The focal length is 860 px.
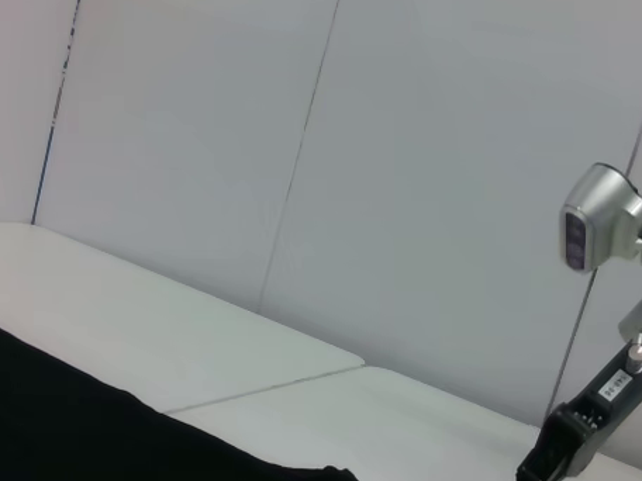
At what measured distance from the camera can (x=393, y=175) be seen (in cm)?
98.4

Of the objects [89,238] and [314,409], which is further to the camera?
[89,238]

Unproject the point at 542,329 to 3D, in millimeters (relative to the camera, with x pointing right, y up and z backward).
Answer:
(235, -95, -917)

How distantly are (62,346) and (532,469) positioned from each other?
1.314 feet

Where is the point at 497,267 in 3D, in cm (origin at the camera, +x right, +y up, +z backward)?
(19.1, -3.0, -93.6)

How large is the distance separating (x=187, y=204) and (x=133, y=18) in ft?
0.834

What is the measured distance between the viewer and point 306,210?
1031 millimetres

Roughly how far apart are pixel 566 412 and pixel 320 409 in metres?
0.242

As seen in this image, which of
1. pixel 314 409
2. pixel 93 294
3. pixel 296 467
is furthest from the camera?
pixel 93 294

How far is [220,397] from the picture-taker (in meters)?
0.724

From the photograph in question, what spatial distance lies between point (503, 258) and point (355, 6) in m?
0.334

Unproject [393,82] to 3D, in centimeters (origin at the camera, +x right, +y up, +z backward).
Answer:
(8.2, 17.9, -98.2)

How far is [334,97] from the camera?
1.012m

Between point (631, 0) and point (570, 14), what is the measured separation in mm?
58

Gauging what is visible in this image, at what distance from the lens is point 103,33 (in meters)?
1.146

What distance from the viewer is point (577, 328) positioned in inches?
35.52

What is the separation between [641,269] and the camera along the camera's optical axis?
2.870 feet

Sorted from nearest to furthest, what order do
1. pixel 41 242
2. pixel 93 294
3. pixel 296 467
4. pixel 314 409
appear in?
pixel 296 467 → pixel 314 409 → pixel 93 294 → pixel 41 242

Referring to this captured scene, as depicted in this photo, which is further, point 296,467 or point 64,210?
point 64,210

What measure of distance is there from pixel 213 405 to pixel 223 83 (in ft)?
1.644

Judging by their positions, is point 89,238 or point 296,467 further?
point 89,238

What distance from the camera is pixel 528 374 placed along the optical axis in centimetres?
92.5

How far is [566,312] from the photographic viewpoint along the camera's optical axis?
2.976ft
